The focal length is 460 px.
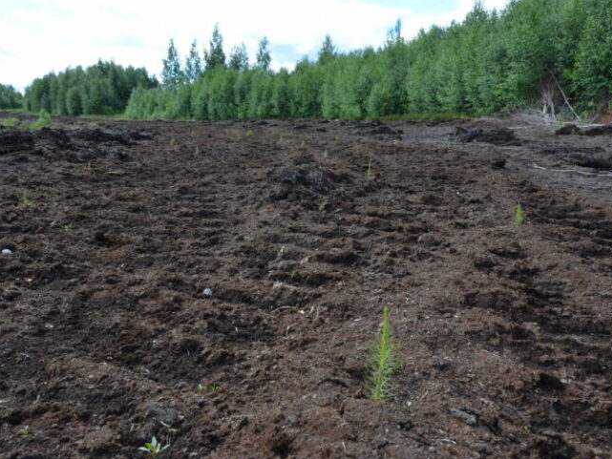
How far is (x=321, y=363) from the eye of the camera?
2.25 metres

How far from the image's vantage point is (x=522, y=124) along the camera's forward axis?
14.5m

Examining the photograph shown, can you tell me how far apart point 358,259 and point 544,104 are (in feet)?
51.9

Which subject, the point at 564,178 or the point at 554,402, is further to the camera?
the point at 564,178

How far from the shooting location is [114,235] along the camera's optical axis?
3.99 meters

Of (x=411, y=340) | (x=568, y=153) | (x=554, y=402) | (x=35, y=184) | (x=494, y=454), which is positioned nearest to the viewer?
(x=494, y=454)

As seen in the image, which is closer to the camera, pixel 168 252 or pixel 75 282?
pixel 75 282

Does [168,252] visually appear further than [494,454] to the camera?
Yes

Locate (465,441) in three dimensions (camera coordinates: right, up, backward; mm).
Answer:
(571, -761, -1683)

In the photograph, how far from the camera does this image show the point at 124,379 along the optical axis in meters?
2.10

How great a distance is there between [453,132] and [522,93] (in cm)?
664

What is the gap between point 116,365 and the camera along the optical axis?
2.26 m

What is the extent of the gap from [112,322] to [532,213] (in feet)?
13.3

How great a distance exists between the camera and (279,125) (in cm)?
1825

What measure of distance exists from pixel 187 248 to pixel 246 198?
161 cm

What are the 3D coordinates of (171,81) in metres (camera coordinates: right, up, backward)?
(-18.25, 20.04, -61.99)

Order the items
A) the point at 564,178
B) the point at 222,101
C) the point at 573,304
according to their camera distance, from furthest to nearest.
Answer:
the point at 222,101
the point at 564,178
the point at 573,304

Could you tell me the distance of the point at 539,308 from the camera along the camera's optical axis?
292 centimetres

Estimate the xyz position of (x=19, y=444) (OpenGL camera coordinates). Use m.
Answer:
(-1.08, -0.81, -1.70)

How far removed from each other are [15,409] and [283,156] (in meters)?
6.67

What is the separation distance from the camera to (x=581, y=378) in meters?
2.25

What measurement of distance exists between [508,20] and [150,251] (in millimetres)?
21392

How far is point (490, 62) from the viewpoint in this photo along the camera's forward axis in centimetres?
1853
